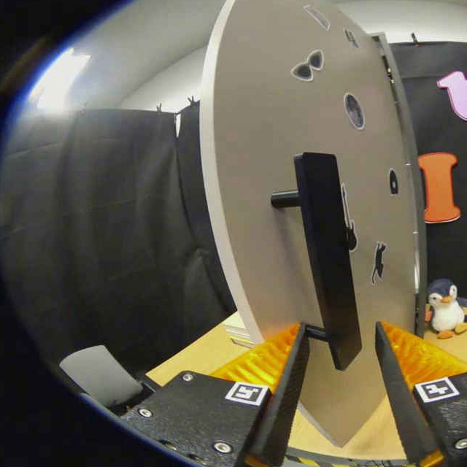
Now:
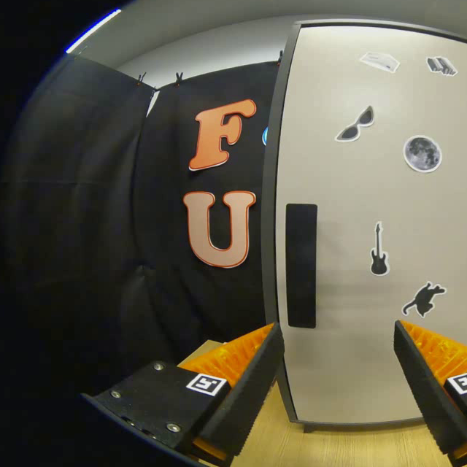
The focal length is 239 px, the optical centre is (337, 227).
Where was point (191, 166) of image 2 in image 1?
hidden
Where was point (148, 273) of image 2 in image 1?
[203, 253]
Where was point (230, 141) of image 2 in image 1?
hidden
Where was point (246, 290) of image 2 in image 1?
hidden
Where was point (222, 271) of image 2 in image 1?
hidden
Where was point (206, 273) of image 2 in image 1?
hidden
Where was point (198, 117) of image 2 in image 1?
hidden
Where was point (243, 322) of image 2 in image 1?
hidden
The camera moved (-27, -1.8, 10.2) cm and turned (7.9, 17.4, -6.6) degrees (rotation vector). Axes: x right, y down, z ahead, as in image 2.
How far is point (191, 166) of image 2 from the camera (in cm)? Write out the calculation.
In image 1: hidden, so can't triangulate
Depth by eye ≈ 74.5 cm
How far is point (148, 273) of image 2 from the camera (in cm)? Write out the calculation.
In image 1: (203, 253)
Lens distortion: too large to triangulate
Depth by eye ≈ 73.6 cm
